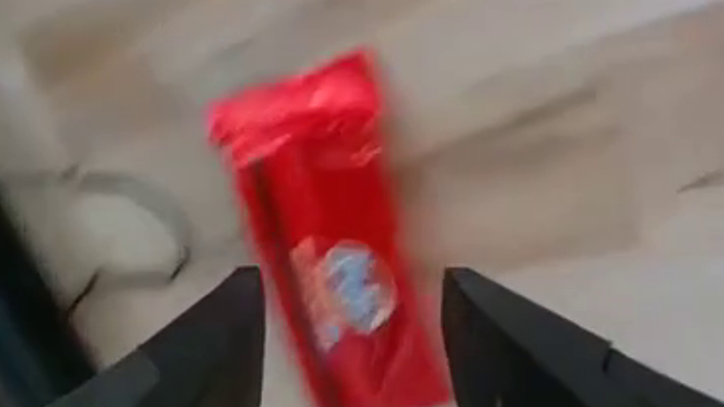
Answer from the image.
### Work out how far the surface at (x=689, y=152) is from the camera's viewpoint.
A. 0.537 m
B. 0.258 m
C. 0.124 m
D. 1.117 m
C. 0.124 m

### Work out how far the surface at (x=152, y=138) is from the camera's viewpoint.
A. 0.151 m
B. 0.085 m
A. 0.151 m

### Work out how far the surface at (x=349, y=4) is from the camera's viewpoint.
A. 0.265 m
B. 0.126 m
B. 0.126 m

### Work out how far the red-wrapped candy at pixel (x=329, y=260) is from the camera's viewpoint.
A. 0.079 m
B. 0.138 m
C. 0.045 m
B. 0.138 m

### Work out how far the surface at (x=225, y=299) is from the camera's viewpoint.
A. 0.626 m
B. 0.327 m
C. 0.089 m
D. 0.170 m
C. 0.089 m

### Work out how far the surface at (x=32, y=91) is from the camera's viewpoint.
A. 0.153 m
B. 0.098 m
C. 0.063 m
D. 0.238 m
A. 0.153 m

